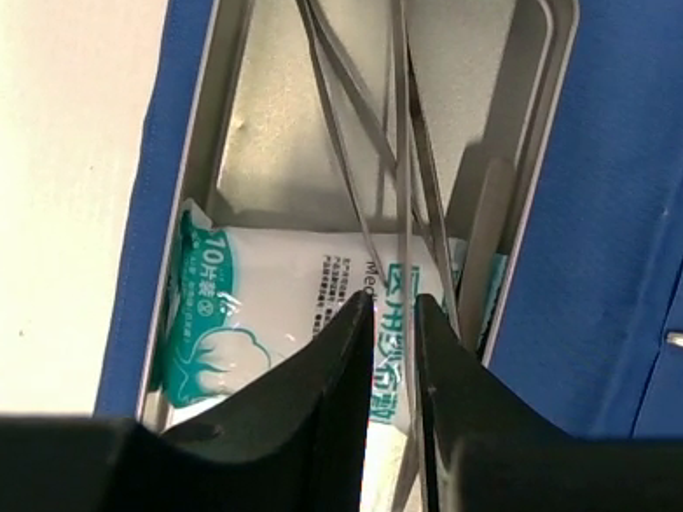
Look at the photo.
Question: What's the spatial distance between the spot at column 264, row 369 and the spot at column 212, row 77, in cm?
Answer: 8.2

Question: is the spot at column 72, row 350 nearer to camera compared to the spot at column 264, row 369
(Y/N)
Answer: N

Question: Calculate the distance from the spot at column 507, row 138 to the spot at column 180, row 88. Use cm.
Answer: 9.5

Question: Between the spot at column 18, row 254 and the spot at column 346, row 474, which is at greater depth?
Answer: spot at column 18, row 254

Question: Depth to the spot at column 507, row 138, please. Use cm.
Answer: 19.5

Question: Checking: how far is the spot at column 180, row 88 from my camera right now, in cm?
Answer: 20.0

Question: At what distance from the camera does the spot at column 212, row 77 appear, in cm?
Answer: 19.3

